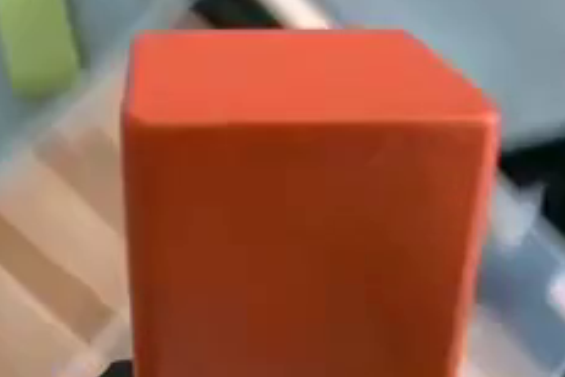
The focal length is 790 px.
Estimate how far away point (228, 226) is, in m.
0.065
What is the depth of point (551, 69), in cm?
139.8
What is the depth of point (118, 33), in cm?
34.9
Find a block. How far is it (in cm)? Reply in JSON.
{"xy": [306, 135], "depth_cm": 6.2}
